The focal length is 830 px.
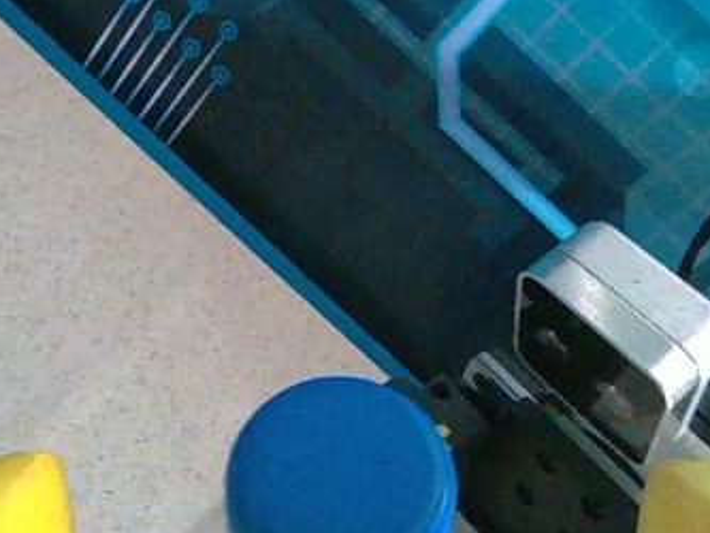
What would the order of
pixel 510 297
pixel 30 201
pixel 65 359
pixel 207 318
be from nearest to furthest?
1. pixel 65 359
2. pixel 30 201
3. pixel 207 318
4. pixel 510 297

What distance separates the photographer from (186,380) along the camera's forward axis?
2.050 feet

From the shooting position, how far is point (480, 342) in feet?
2.585

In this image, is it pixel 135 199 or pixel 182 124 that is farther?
pixel 182 124

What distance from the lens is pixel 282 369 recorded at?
698 mm

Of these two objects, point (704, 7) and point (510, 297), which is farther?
point (510, 297)

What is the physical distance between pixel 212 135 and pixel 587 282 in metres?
0.643

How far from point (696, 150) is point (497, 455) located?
19.90 inches

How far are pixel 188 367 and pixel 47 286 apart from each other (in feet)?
0.392

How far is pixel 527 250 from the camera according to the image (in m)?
0.732

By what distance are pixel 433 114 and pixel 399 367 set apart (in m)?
0.255

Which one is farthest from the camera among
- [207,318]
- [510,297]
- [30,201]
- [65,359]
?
[510,297]

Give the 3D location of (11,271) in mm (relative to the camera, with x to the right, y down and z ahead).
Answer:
(-241, 4, 580)

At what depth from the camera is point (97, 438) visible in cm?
54.6

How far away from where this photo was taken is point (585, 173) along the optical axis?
68.5cm

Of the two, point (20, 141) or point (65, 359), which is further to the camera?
point (20, 141)

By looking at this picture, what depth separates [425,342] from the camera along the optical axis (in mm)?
806

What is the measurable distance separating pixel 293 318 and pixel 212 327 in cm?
9.3

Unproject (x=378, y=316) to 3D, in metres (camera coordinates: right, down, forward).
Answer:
(0.022, 0.047, 0.810)

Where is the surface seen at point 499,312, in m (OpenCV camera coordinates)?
(0.132, 0.041, 0.768)

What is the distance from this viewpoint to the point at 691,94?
2.071 ft

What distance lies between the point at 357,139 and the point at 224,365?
0.229 metres

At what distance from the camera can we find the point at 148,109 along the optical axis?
0.787 metres
